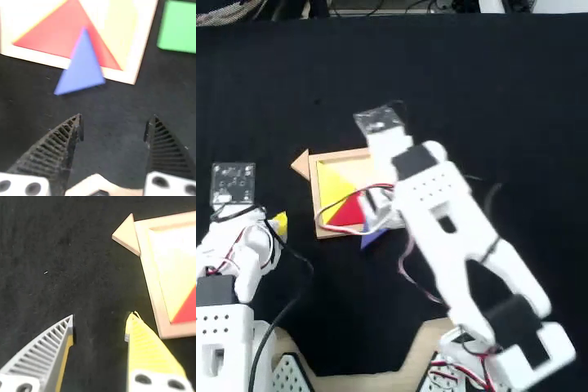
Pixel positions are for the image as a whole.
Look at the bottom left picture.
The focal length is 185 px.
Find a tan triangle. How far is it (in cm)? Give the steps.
Position in the image: (126, 233)
Edges: (112, 239), (136, 234)
Apparent size = √((136 - 112)² + (239 - 234)²) = 25 px
True size ≈ 2.5 cm
Distance from the camera = focal length × true size / apparent size = 185 × 2.5 / 25 = 18.5 cm
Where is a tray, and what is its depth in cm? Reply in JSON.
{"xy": [150, 290], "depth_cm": 17.7}
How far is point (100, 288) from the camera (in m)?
0.184
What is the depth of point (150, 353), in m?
0.093
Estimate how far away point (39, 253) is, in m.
0.200
